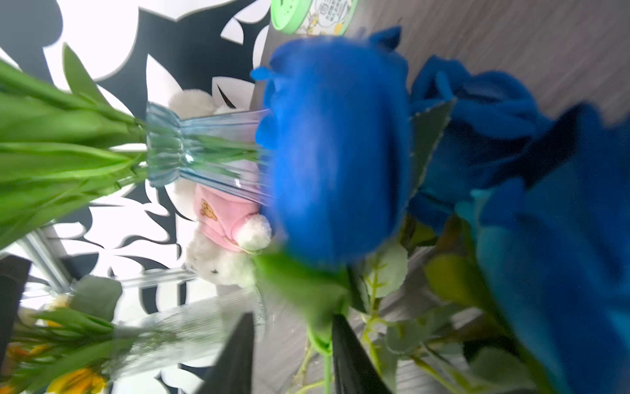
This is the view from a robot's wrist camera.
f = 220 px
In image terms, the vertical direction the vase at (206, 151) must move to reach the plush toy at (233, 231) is down.
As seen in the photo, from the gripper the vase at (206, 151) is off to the left.
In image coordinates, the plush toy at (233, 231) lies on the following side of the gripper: left.
